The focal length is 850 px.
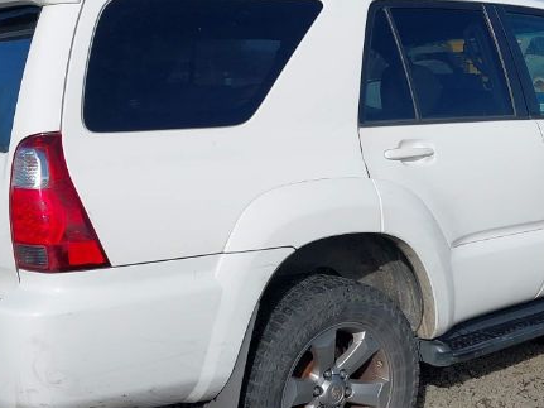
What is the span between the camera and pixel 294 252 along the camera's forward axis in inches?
116

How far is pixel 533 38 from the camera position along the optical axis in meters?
4.10

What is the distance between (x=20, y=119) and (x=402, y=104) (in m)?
1.50

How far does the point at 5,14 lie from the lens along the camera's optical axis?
3.07m

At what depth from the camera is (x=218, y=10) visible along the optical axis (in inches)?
118

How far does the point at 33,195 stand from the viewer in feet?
8.41

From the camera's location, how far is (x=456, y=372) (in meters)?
4.43

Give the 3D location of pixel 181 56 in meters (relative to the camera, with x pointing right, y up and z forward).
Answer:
(-0.30, 0.49, 2.86)

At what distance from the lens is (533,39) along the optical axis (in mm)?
4106

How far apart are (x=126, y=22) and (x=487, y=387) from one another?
258cm

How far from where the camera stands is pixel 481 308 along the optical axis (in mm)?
3624

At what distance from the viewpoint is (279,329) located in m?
2.95

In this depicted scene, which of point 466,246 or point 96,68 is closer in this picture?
point 96,68

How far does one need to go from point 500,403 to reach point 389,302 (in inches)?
44.3

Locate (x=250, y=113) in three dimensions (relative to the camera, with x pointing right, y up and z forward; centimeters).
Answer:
(-7, 31, 293)

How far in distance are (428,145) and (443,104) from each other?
285 mm

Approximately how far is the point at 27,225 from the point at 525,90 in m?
2.36

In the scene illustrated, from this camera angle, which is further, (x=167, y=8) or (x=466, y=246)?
(x=466, y=246)

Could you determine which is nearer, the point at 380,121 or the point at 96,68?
the point at 96,68

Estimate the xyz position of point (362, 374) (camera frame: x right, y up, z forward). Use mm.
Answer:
(358, -671, 3311)

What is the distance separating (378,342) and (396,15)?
133cm
